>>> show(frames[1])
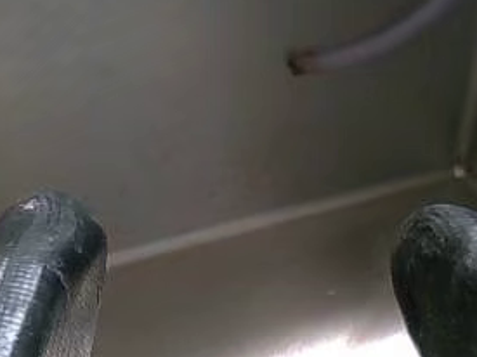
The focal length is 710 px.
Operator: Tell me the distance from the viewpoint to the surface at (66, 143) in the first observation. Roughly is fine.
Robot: ~41 cm
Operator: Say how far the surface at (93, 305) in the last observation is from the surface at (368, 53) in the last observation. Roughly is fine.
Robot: ~37 cm
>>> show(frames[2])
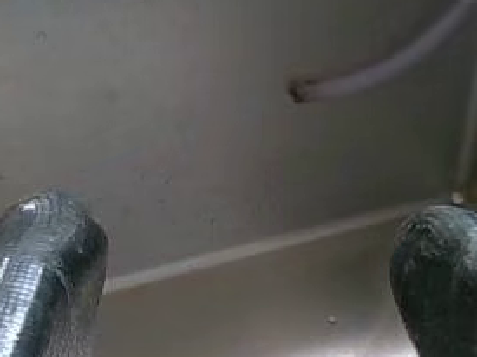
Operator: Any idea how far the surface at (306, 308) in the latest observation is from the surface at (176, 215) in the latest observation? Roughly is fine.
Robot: ~10 cm
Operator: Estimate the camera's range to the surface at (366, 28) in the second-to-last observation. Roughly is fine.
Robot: ~43 cm
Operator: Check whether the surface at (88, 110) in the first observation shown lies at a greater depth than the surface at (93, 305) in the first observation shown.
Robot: yes
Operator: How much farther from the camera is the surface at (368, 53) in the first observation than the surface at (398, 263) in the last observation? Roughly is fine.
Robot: 34 cm
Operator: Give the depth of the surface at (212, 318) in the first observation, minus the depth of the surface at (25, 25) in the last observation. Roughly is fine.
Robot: 8 cm
